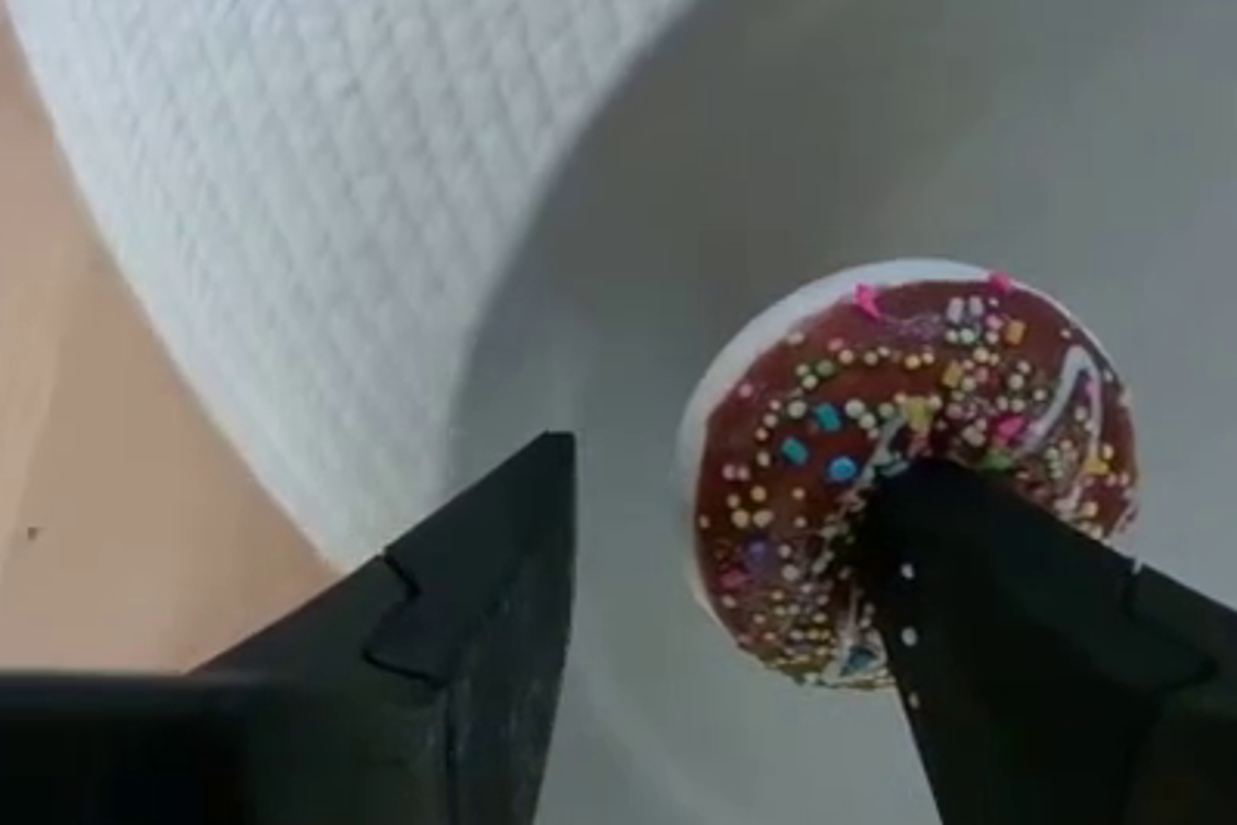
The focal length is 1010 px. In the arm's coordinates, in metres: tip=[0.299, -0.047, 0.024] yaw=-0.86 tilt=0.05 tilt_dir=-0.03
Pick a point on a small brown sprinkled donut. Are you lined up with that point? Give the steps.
Small brown sprinkled donut: at (798, 454)
Where the gripper would land: (699, 476)
Gap right in the picture ≈ 0.008 m
Gap up in the picture ≈ 0.009 m
Picture right, in the arm's axes = (cos(yaw), sin(yaw)) = (cos(-0.86), sin(-0.86)) = (0.652, -0.758)
Picture up, in the arm's axes = (-sin(yaw), cos(yaw)) = (0.758, 0.652)
Move = gap right × picture right + gap up × picture up = 0.008 × (0.652, -0.758) + 0.009 × (0.758, 0.652) = (0.012, 0.000) m
Target = tip + move = (0.299, -0.047) + (0.012, 0.000) = (0.311, -0.047) m
Distance to move = √(0.012² + 0.000²) = 0.012 m
Lined up (within 0.02 m)? 0.012 < 0.02, so yes
